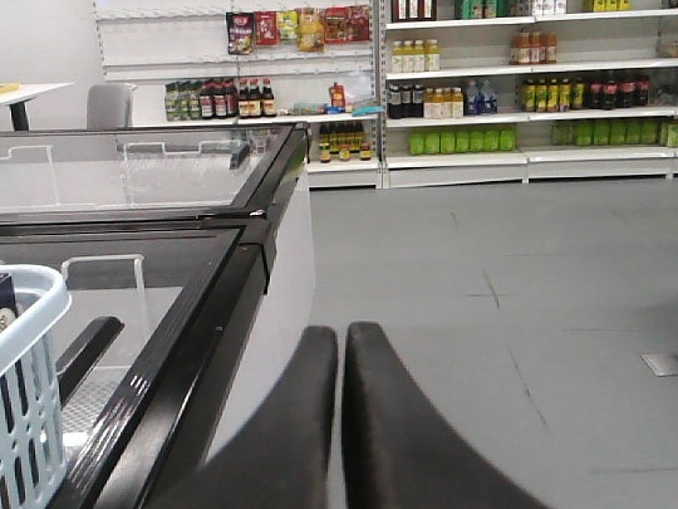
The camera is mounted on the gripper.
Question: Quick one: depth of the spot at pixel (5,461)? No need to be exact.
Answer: Approx. 0.38 metres

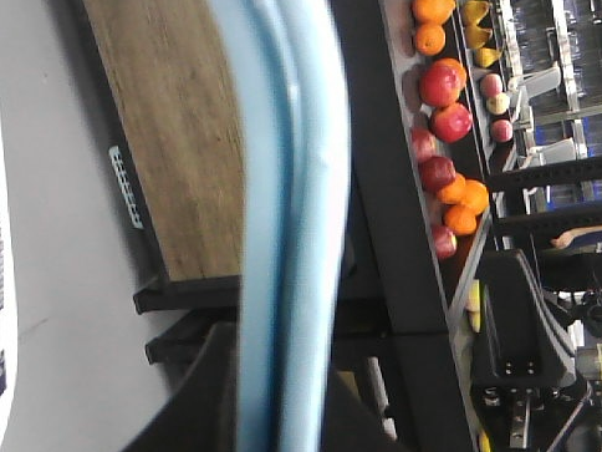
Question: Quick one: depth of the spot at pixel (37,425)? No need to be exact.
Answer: Approx. 1.17 metres

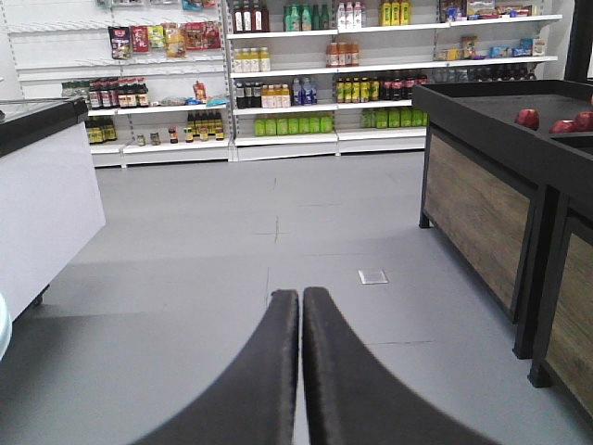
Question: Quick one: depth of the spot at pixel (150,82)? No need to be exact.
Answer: Approx. 4.15 metres

